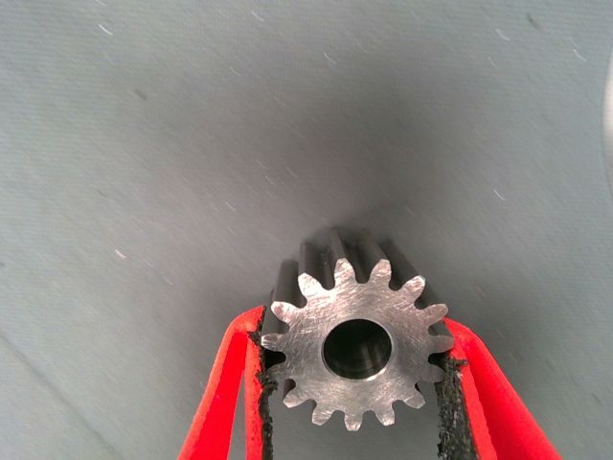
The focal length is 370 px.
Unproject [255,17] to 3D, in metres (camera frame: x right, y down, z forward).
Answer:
(-0.013, -0.048, 0.083)

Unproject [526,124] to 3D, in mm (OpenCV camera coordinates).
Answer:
(52, -27, 91)

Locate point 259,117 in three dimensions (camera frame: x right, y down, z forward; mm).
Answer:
(-13, -28, 88)

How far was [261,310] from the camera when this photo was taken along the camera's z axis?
3.57 inches

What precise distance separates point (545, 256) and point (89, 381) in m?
0.131

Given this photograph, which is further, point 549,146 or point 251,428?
point 549,146

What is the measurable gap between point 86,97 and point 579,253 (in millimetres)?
131

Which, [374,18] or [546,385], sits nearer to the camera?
[374,18]

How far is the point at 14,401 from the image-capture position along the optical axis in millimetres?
105

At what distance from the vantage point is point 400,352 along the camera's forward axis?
77 mm

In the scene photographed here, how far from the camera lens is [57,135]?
0.287 feet

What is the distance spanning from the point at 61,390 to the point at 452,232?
0.385 ft

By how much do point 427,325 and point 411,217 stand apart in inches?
1.20

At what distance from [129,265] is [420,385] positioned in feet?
0.286

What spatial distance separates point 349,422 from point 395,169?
60 millimetres

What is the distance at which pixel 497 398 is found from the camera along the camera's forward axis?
69 mm

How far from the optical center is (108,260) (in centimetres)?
9.6

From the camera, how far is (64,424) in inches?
4.25

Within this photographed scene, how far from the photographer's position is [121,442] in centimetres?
11.0

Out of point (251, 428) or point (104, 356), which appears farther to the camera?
point (104, 356)

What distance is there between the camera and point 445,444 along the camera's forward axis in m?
0.078
